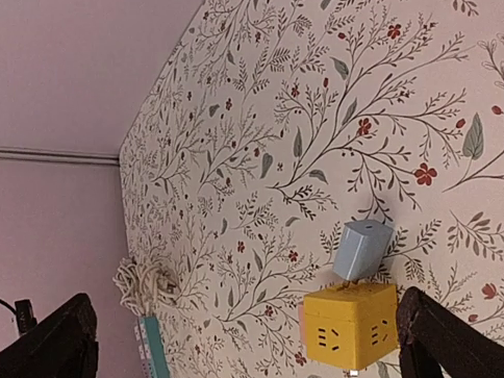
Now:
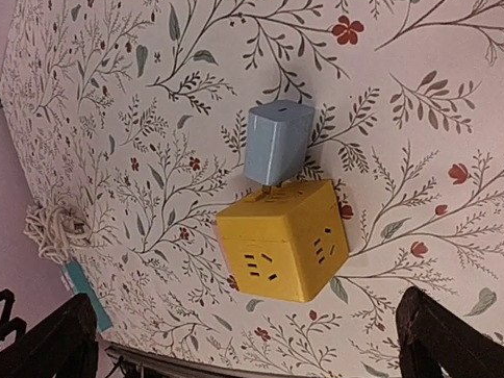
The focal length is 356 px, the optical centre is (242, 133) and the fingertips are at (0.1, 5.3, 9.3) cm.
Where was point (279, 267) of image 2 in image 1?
[342, 341]
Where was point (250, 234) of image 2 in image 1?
[326, 313]
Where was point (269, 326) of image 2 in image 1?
out of view
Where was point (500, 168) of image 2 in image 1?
out of view
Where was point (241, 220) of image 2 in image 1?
[322, 301]
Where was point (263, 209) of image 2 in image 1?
[340, 296]
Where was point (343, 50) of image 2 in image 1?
[420, 189]
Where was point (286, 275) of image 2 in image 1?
[346, 348]
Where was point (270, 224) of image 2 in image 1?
[343, 307]
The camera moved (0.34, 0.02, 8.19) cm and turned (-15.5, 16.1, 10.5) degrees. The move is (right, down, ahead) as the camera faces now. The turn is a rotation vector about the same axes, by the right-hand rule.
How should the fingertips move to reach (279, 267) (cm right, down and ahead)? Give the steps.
Same point in image 1: (342, 341)
Lens distortion: too large to triangulate
Estimated depth: about 19.6 cm
Right of the camera: about 2.2 cm
Down from the camera: about 7.8 cm
From the fingertips = (right, down, depth) - fingertips = (2.2, 7.8, 19.6) - (0.1, 5.3, 9.3) = (2.1, 2.5, 10.3) cm
Is that point where the fingertips would close? no
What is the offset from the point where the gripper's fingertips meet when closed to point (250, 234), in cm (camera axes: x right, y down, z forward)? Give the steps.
Same point in image 1: (326, 313)
Lens distortion: too large to triangulate
Estimated depth: about 20.4 cm
Right of the camera: about 0.5 cm
Down from the camera: about 6.0 cm
From the fingertips = (right, down, depth) - fingertips = (0.5, 6.0, 20.4) - (0.1, 5.3, 9.3) = (0.4, 0.7, 11.1) cm
Is that point where the fingertips would close? no
